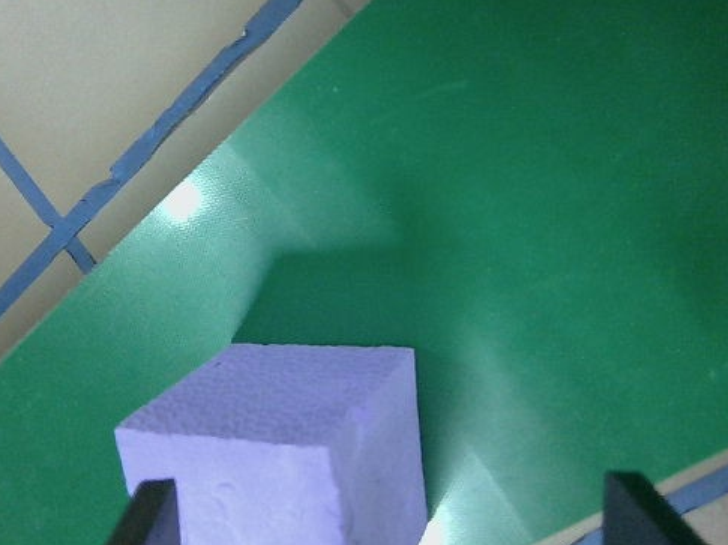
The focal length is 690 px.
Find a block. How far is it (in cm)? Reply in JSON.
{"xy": [290, 449], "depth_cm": 15.8}
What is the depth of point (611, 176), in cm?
17.4
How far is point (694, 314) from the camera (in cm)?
17.4
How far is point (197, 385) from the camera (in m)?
0.197
